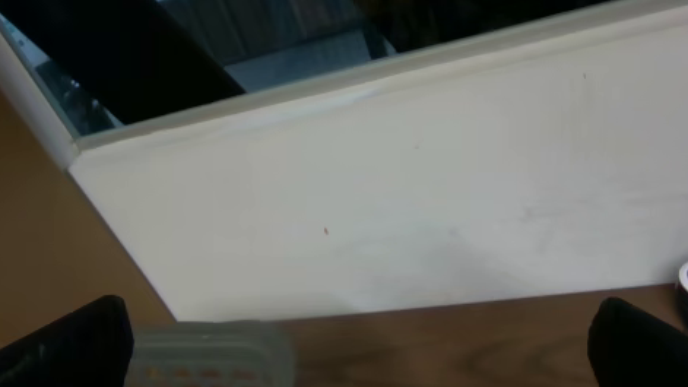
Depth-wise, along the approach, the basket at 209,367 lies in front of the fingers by 21cm.
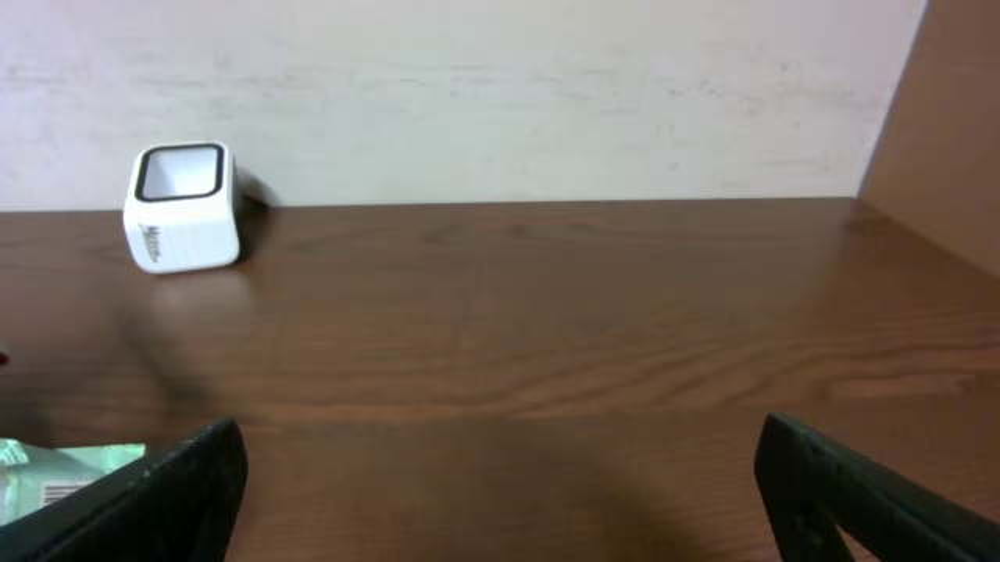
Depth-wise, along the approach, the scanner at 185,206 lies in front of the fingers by 35cm.
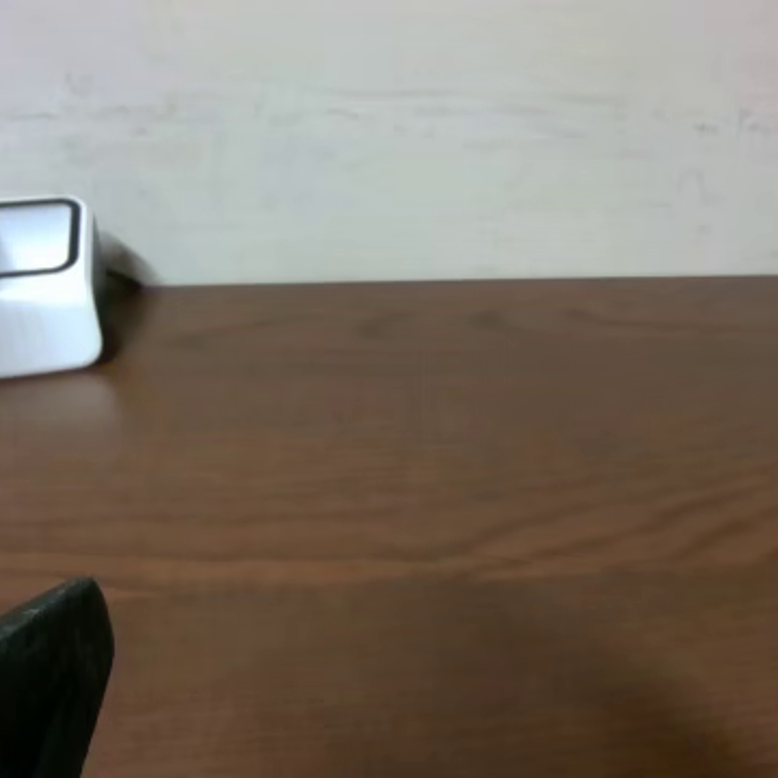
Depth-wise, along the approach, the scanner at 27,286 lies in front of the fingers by 35cm.
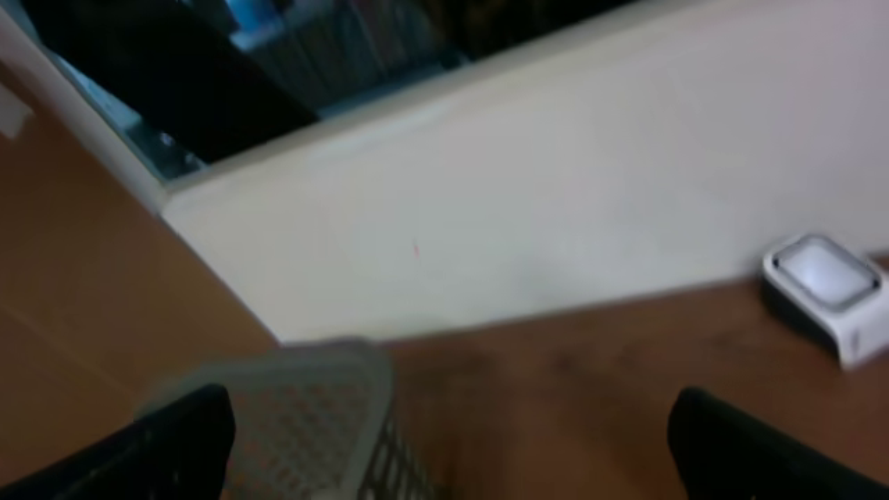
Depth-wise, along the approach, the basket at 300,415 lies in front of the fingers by 26cm.
